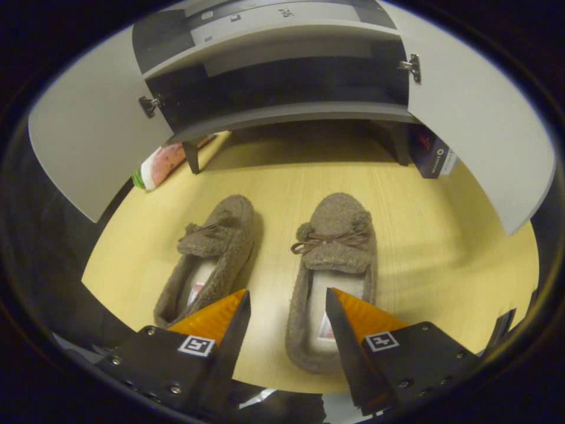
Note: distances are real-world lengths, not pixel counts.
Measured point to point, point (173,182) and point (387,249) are 48cm apart.
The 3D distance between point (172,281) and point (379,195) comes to 33cm.
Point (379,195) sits 28cm from the camera.
